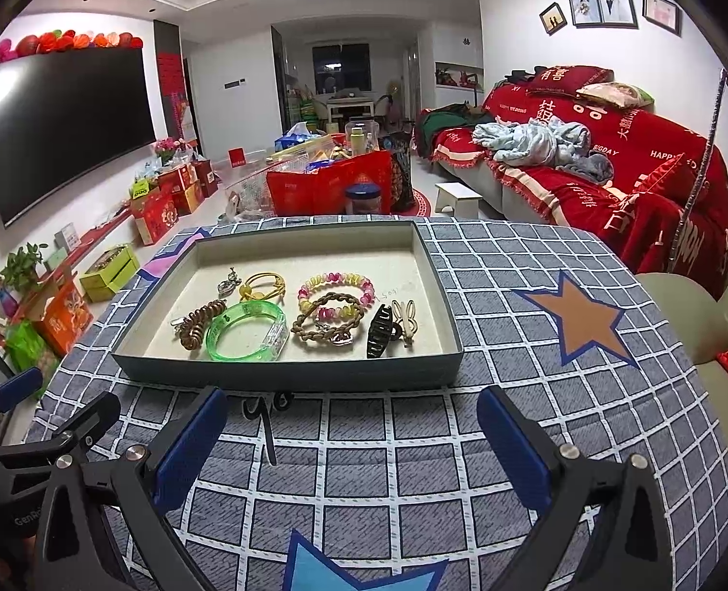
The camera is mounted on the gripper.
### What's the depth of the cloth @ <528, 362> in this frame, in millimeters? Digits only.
215

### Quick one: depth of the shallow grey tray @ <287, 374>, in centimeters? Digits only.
19.0

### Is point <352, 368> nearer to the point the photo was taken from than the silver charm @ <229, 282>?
Yes

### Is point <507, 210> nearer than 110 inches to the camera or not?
Yes

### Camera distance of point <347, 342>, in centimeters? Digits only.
23.2

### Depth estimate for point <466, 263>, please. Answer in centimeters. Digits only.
33.3

